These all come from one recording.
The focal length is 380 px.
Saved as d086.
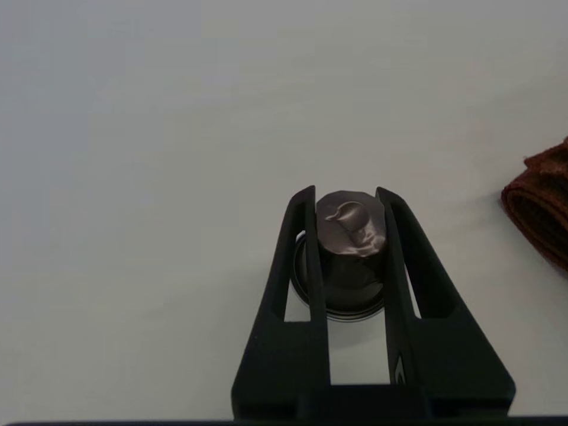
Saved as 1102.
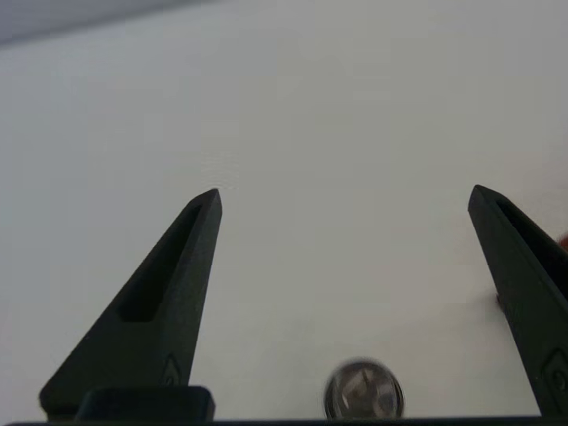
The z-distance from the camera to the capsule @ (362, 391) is 0.16 m.
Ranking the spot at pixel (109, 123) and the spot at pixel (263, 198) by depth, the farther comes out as the spot at pixel (109, 123).
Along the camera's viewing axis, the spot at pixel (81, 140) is 0.31 m out.
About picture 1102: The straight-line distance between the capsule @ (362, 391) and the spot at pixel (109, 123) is 0.27 m.
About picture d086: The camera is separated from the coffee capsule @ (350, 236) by 0.10 m.
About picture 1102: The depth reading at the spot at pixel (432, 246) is 0.21 m.
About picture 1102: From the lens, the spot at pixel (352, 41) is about 0.33 m away.
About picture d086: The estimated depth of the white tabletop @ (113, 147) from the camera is 0.19 m.
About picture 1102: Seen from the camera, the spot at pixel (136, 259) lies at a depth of 0.24 m.
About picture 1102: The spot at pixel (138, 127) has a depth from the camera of 0.31 m.
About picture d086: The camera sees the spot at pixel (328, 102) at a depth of 0.19 m.
